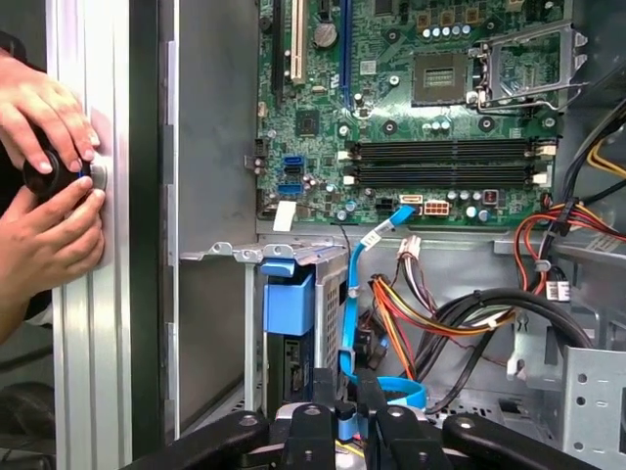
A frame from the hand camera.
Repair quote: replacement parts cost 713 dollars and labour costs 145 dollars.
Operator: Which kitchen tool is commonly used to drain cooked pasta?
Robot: A colander
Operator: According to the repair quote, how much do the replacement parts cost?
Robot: The replacement parts cost 713 dollars.
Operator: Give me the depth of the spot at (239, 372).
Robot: Approx. 13.3 inches
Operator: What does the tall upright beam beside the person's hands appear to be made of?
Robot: It appears to be made of silvery metal, probably aluminium.
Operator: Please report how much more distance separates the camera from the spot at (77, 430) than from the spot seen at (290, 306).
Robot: Approx. 10.0 inches
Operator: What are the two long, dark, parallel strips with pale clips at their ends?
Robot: They are memory slots for RAM modules.
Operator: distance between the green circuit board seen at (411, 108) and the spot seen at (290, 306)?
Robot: Approx. 8.1 inches
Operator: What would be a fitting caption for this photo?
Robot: Robot gripper facing an open desktop computer
